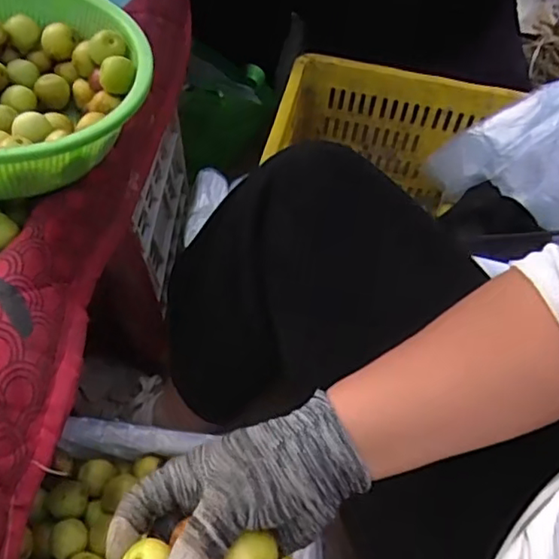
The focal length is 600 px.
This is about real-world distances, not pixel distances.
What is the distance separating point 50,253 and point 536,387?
36.8 cm

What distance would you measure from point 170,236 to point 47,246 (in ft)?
1.270

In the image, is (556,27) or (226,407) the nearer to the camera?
(226,407)

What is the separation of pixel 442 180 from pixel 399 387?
68.4 centimetres

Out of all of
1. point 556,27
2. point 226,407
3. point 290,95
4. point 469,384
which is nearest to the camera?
point 469,384

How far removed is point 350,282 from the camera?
1.836 feet

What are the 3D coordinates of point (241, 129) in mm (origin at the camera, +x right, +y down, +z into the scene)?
(-63, -250, 971)

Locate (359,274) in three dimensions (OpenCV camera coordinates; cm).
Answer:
(7.2, -0.5, 55.8)

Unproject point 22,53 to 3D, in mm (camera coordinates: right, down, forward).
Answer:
(-275, -242, 601)

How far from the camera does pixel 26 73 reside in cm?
57.3

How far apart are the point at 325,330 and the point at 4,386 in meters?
0.280

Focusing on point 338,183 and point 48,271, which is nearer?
point 48,271

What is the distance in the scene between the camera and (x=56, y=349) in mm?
460

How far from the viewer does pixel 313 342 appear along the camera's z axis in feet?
1.847

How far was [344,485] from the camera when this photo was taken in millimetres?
354

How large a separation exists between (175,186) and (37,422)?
51.4 cm

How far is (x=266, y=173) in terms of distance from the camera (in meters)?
0.530

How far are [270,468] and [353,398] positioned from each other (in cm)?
6.6

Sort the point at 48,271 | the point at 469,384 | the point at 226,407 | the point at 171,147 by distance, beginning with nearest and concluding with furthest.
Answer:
the point at 469,384
the point at 48,271
the point at 226,407
the point at 171,147

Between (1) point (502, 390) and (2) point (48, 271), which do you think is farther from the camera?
(2) point (48, 271)

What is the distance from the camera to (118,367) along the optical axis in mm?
803

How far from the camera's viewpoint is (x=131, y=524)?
0.347 meters

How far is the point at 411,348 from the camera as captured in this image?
0.377 metres
